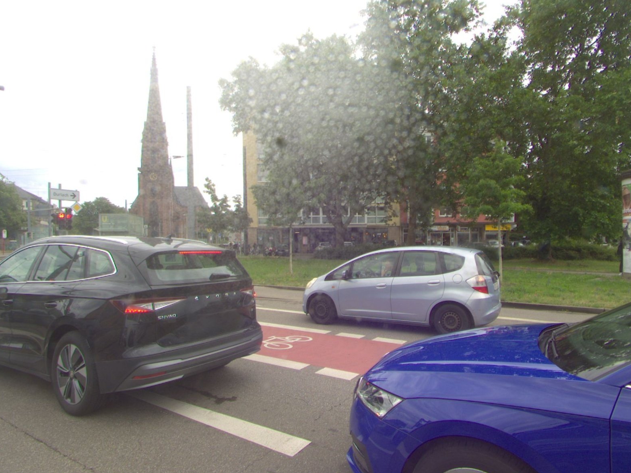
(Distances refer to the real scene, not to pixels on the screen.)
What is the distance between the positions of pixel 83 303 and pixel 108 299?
1.14 ft

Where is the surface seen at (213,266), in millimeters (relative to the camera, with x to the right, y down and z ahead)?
(-1186, 330, 4603)

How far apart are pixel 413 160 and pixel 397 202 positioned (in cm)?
1471

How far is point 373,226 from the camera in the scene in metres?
51.1

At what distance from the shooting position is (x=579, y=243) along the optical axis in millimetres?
25403

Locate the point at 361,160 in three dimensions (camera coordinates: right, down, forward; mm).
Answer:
(3216, -5114, 27782)

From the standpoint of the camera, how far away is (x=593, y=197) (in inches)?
950

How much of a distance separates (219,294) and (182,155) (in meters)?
21.2

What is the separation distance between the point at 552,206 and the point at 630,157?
5.26 metres

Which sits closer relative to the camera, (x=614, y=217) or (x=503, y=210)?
(x=503, y=210)

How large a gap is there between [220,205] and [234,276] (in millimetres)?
25657

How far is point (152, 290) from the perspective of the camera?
3.44 meters

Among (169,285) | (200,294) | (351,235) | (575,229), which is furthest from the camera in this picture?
(351,235)

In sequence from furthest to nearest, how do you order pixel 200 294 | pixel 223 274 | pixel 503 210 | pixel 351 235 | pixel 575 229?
pixel 351 235 > pixel 575 229 > pixel 503 210 > pixel 223 274 > pixel 200 294

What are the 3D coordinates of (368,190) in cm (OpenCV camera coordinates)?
(359, -300, 2687)

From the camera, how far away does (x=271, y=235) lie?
51.3 metres

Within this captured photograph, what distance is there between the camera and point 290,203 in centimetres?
1890

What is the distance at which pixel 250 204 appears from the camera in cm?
5123

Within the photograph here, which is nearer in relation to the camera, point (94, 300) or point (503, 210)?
point (94, 300)

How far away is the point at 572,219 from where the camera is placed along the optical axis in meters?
23.7

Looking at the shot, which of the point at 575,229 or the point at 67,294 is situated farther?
the point at 575,229

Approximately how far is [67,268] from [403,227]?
161 ft

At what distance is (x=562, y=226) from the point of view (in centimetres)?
2428
